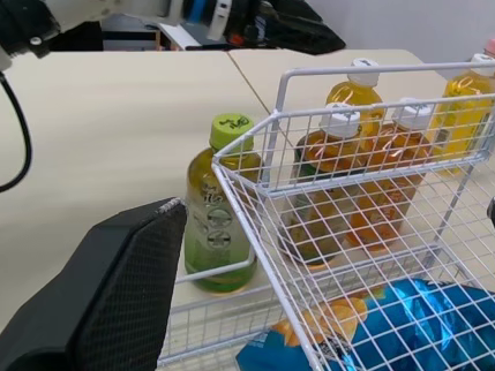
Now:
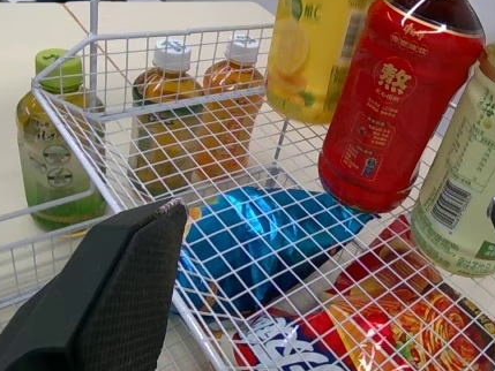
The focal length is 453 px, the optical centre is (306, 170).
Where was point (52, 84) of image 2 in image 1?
[232, 161]
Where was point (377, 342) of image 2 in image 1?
out of view
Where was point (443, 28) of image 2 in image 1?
out of view
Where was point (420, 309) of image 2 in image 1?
out of view
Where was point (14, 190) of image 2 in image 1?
hidden
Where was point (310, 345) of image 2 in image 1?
out of view
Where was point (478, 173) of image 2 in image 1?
out of view
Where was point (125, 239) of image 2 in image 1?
on the gripper
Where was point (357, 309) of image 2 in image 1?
out of view
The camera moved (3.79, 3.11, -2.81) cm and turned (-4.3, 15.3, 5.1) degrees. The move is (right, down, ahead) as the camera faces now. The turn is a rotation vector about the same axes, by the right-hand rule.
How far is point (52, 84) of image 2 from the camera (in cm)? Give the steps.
In image 1: (232, 161)
Lens distortion: small
Corrected for the turn = (232, 161) rotated by (4.3, -15.3, -5.1) degrees = (96, 137)
Disparity in y = 137 - 84 = 53 px
Pixels from centre = 137 - 170 = -33 px
Depth = (focal length * move down - pixels from centre * move ahead) / disparity = (453 * 3.11 - (-33) * (-2.81)) / 53 = (1408.83 - 92.73) / 53 = 1316.1 / 53 = 24.8 cm
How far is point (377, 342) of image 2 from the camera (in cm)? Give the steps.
In image 1: out of view, so can't triangulate
Depth ≈ 25.7 cm
